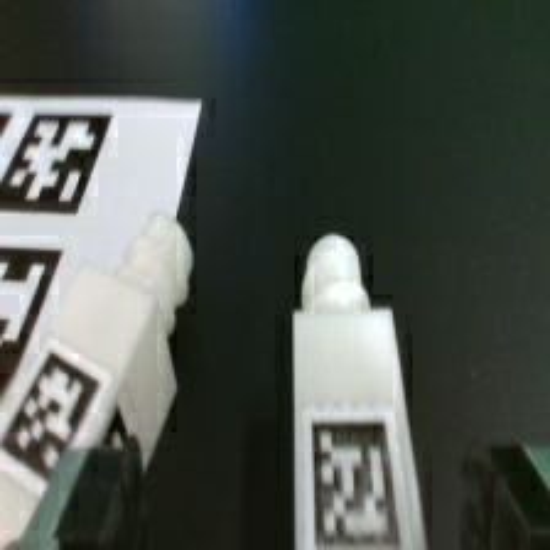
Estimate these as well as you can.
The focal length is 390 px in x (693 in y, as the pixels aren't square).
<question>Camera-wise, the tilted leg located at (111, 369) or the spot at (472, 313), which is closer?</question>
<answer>The tilted leg located at (111, 369) is closer to the camera.</answer>
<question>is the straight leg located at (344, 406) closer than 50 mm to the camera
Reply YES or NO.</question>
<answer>NO.</answer>
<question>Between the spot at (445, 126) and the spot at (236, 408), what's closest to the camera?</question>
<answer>Looks like the spot at (236, 408).</answer>
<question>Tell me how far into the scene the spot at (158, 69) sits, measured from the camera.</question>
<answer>It's roughly 241 mm from the lens.</answer>
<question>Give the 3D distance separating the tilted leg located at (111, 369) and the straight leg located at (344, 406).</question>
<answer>Somewhere around 68 mm.</answer>
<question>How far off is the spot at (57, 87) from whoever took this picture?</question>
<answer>About 235 mm from the camera.</answer>
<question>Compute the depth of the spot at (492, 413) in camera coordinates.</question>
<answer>Around 138 mm.</answer>
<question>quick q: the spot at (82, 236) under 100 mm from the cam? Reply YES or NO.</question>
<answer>NO.</answer>
